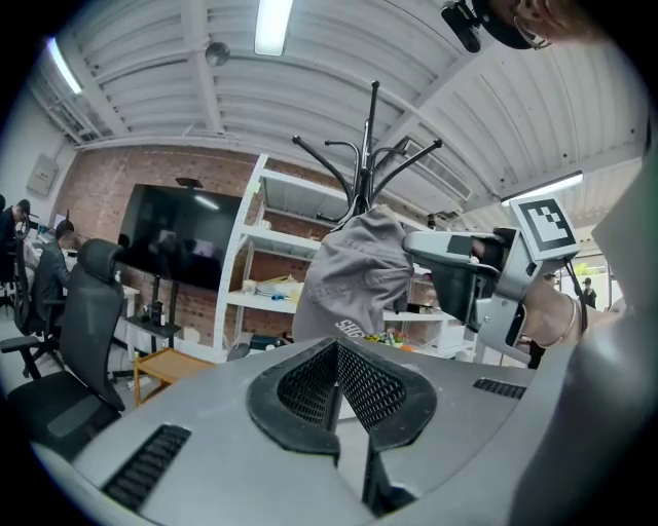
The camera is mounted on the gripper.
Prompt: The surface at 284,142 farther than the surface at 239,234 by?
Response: 0.85 meters

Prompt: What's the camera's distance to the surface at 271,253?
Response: 1.46 meters

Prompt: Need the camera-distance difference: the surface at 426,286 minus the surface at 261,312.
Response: 0.70 meters

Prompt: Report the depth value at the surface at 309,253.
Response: 1.32 meters

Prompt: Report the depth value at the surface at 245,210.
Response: 0.86 meters

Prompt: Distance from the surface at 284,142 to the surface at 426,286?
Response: 2.81 meters

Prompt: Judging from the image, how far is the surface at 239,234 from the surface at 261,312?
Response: 0.86 meters

